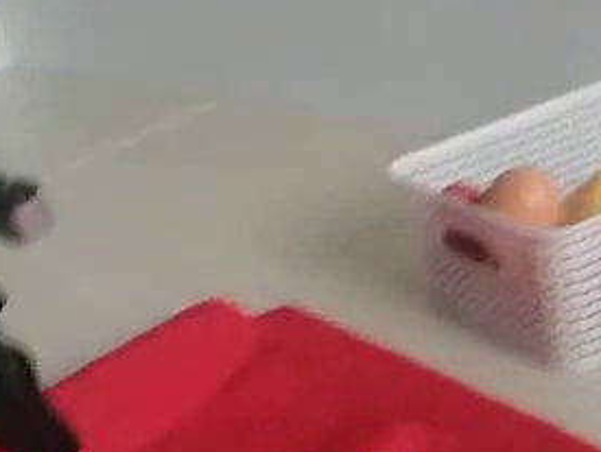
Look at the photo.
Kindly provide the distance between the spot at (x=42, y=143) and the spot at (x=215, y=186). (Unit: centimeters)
27.9 centimeters
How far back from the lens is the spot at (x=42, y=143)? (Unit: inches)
43.4 inches
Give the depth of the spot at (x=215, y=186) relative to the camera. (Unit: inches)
35.7 inches
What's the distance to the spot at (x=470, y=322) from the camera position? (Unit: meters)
0.636 meters
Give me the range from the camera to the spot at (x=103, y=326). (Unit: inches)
27.9 inches
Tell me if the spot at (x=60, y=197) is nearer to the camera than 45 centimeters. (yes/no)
no
